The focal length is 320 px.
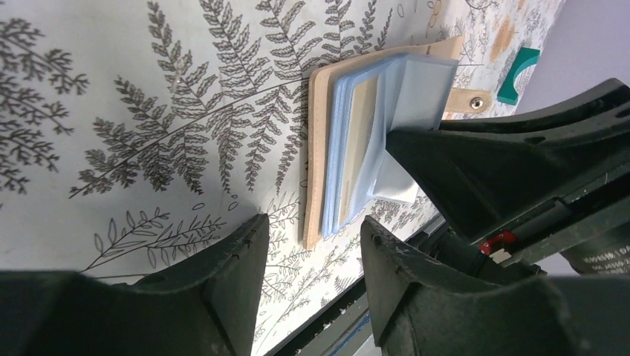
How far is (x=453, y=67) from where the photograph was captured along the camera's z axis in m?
0.174

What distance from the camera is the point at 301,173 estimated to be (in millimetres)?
161

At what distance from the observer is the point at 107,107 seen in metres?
0.082

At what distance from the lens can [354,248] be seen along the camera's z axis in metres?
0.265

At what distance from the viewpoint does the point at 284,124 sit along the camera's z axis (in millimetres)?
137

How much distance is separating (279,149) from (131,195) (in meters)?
0.063

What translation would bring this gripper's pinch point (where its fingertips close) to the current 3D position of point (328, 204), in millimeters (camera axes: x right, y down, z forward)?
(9, -6, 29)

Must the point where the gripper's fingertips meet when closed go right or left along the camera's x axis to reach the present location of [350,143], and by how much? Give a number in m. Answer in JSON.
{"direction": "right", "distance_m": 0.020}

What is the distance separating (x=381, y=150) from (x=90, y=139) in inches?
6.29

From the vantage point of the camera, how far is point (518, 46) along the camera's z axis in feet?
1.422

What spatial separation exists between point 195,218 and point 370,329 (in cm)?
36.4

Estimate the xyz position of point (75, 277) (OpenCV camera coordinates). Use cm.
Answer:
(-2.7, 1.1, 3.6)

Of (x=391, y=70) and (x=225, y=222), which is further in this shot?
(x=391, y=70)

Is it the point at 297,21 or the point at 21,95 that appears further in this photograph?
the point at 297,21

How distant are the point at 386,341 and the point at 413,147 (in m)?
0.127

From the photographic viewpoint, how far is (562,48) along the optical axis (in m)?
0.609

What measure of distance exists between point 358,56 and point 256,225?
3.66 inches

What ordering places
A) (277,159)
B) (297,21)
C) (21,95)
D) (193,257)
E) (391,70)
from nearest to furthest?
(21,95) < (193,257) < (297,21) < (277,159) < (391,70)

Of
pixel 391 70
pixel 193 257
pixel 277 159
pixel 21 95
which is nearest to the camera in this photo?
pixel 21 95

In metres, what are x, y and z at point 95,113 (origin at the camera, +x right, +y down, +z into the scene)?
(-0.056, -0.017, 0.080)

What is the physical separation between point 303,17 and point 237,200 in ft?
0.252

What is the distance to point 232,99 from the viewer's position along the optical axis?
0.111m

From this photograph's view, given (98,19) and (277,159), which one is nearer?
(98,19)

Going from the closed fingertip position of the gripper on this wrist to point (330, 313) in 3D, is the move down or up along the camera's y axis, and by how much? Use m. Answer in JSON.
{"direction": "down", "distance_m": 0.103}

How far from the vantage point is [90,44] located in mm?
74

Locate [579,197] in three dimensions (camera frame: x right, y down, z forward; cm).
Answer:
(12.3, 0.8, 14.8)

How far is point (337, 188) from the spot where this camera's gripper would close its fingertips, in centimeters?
3.6
